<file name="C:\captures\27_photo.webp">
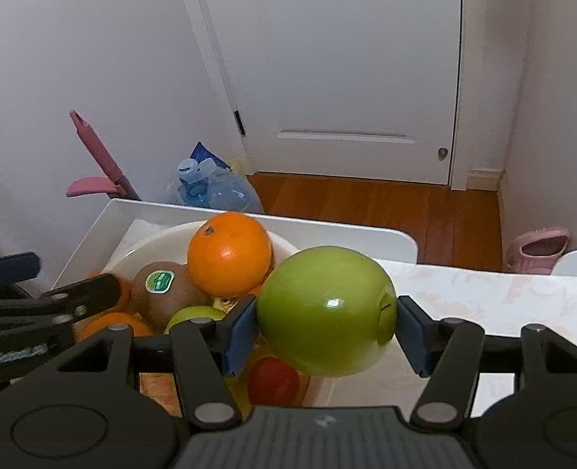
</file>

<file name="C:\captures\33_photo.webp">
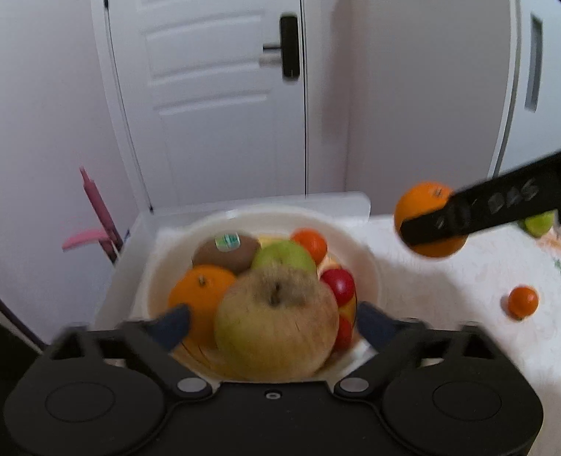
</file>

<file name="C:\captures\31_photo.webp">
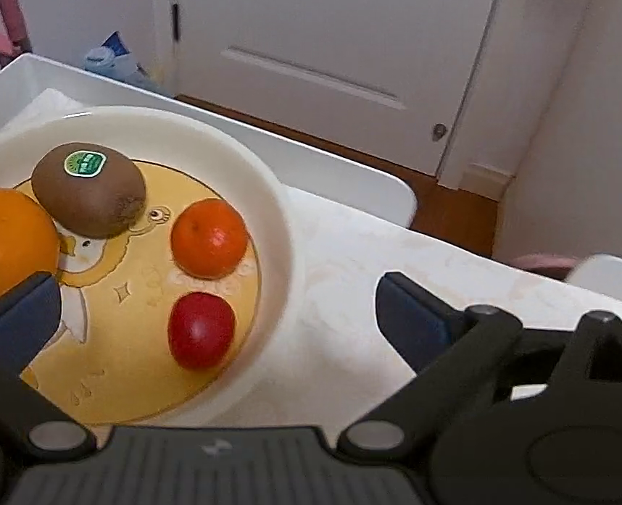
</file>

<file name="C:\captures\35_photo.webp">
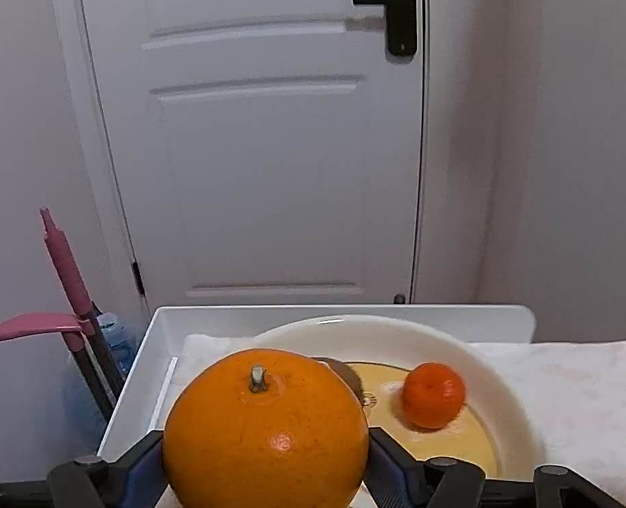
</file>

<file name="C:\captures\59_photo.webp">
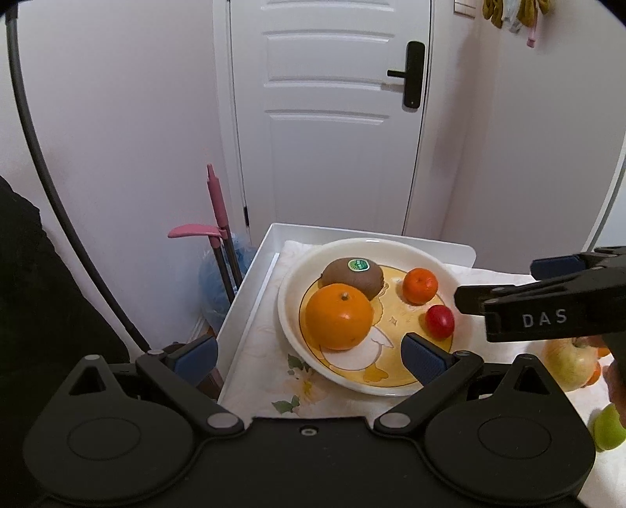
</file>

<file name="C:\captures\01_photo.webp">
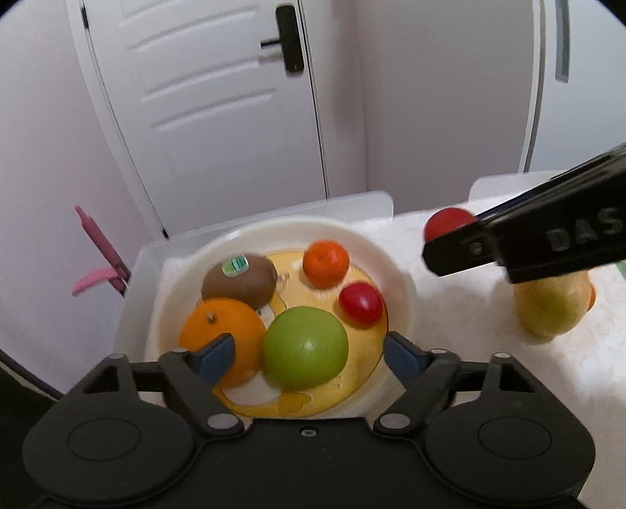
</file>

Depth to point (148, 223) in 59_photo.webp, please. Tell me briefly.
Roughly 0.739 m.
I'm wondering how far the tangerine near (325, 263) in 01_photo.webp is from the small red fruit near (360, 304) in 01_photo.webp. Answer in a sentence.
I get 0.045 m.
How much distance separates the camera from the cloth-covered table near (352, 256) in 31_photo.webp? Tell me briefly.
Roughly 0.291 m.
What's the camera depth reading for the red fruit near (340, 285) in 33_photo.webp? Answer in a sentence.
It's roughly 0.212 m from the lens.
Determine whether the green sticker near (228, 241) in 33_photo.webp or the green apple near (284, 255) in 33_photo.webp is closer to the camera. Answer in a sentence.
Pretty sure it's the green apple.
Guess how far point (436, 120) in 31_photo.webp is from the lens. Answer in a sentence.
The camera is 1.259 m from point (436, 120) in 31_photo.webp.
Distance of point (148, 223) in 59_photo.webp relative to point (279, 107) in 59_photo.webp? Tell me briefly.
~0.673 m
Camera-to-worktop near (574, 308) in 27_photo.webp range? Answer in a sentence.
It's roughly 0.207 m from the lens.
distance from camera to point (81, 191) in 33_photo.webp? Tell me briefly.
Maybe 0.745 m.
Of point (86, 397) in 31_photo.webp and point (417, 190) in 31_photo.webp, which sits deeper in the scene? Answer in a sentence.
Point (417, 190) in 31_photo.webp is the farther one.
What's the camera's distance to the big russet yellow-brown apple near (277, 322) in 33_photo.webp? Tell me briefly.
Somewhere near 0.123 m.
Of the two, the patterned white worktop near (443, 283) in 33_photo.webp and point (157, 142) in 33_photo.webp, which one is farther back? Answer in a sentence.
Point (157, 142) in 33_photo.webp lies farther out.
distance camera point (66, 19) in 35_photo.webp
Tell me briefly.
Somewhere near 0.968 m.
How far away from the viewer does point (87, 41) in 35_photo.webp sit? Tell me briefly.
About 1.011 m.
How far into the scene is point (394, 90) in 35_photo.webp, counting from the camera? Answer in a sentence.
I'd say 1.087 m.
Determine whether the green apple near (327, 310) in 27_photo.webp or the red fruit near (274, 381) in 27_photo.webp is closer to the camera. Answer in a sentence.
That would be the green apple.
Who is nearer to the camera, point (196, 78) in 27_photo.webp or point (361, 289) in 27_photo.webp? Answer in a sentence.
Point (361, 289) in 27_photo.webp is the nearer one.
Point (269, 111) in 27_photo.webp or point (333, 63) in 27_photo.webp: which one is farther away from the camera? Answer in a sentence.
It's point (269, 111) in 27_photo.webp.
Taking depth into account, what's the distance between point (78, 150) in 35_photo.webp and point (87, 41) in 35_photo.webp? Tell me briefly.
Looks like 0.268 m.
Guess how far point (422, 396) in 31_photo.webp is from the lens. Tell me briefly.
Around 0.073 m.
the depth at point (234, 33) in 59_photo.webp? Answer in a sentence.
I'd say 0.817 m.
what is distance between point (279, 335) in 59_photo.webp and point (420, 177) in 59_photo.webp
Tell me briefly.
About 1.078 m apart.
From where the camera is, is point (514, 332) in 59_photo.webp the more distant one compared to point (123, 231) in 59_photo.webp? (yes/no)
No.
